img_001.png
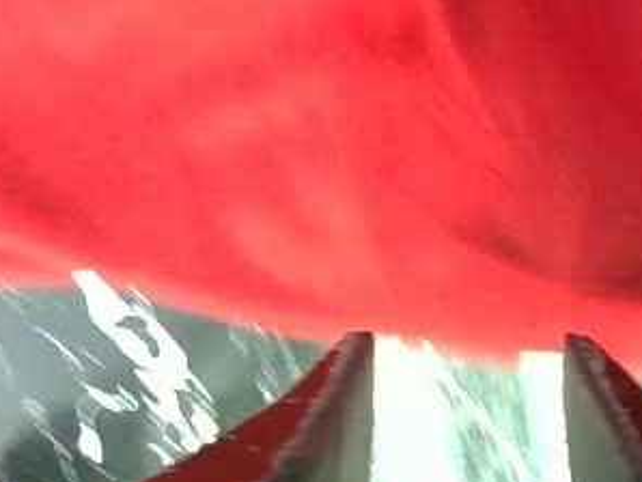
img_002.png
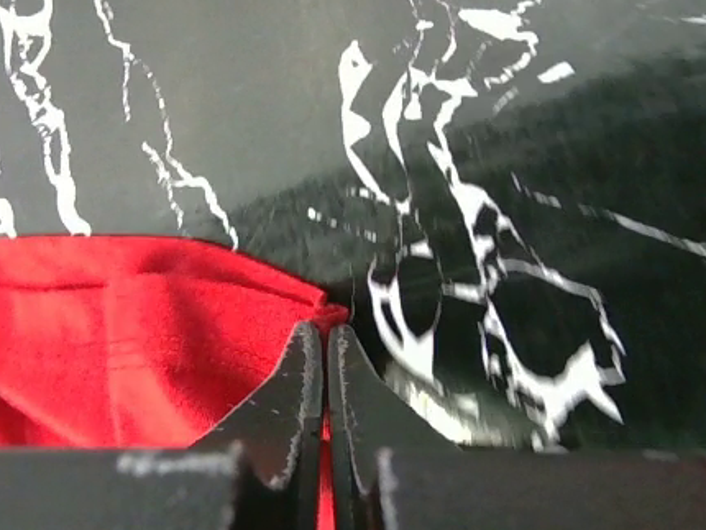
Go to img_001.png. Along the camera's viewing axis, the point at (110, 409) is 28.8 cm out.
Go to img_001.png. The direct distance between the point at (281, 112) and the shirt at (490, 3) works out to 5.0 cm.
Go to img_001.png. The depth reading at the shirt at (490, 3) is 13.6 cm.
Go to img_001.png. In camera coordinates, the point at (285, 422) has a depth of 10.4 cm.
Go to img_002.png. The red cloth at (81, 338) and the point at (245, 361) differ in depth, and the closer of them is the point at (245, 361).
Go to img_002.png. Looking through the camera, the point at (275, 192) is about 16.1 cm away.
